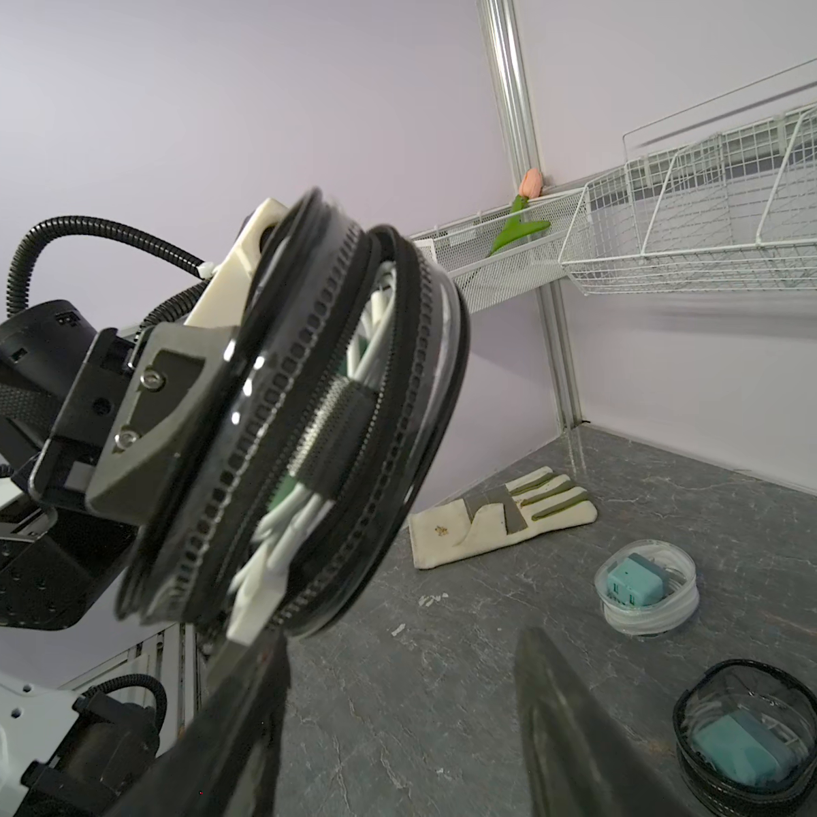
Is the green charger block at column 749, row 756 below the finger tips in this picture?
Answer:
Yep.
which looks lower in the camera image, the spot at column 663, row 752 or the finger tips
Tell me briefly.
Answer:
In the camera image, the spot at column 663, row 752 appears lower than the finger tips.
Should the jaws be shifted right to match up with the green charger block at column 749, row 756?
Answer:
Yep.
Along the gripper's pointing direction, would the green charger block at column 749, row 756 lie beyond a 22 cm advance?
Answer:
Nope.
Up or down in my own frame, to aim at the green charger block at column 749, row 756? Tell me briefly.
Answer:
Move the hand down.
